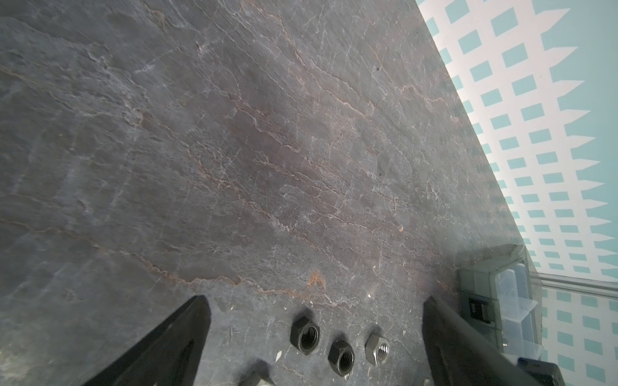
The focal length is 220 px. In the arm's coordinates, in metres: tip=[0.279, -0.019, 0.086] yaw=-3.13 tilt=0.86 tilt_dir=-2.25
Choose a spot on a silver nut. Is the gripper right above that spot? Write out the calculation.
Silver nut: at (376, 347)
Spot straight below the gripper: (246, 276)
Gap right in the image ~ 0.128 m
Gap up in the image ~ -0.078 m
Image right, in the arm's axes = (cos(yaw), sin(yaw)) = (cos(-3.13), sin(-3.13)) = (-1.000, -0.012)
Image up, in the arm's axes = (-sin(yaw), cos(yaw)) = (0.012, -1.000)
Move = gap right * image right + gap up * image up = 0.128 * (-1.000, -0.012) + (-0.078) * (0.012, -1.000) = (-0.129, 0.076) m
New position = tip + move = (0.279, -0.019) + (-0.129, 0.076) = (0.150, 0.057) m
Length of the move = sqrt((-0.129)**2 + 0.076**2) = 0.150 m
Lined up (within 0.02 m)? 0.150 >= 0.02, so no
